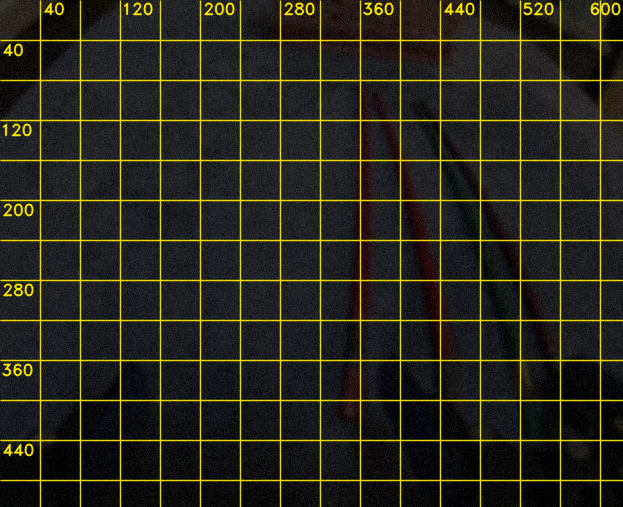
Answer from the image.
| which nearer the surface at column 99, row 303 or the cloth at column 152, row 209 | surface at column 99, row 303 |
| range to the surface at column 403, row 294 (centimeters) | 16.4 |
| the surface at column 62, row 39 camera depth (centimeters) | 36.3 |
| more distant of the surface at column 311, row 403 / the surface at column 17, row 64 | surface at column 17, row 64 |
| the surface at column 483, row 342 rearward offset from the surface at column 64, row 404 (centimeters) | 4.3 |
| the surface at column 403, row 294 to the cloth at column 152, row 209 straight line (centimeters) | 12.9 |
